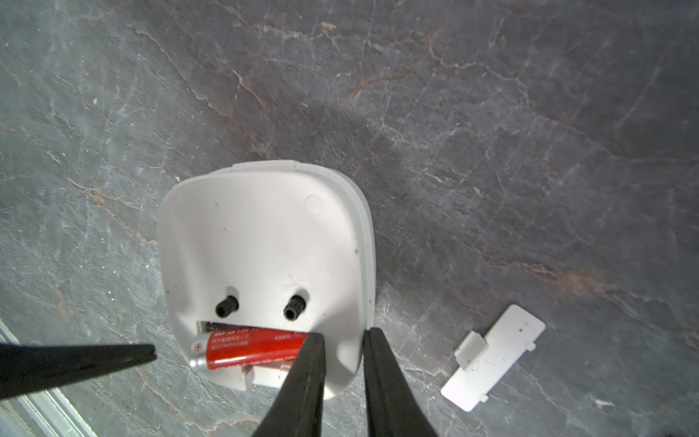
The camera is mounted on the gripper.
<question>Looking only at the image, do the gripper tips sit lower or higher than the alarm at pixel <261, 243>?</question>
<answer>Lower.</answer>
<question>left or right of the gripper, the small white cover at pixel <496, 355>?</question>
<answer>Right.</answer>
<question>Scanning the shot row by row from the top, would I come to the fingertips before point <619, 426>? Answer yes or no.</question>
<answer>Yes.</answer>
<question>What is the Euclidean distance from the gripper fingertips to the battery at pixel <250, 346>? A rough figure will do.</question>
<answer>4 cm.</answer>
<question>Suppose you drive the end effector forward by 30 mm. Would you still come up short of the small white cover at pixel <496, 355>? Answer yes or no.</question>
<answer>No.</answer>
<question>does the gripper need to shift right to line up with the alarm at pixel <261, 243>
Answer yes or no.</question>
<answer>No.</answer>
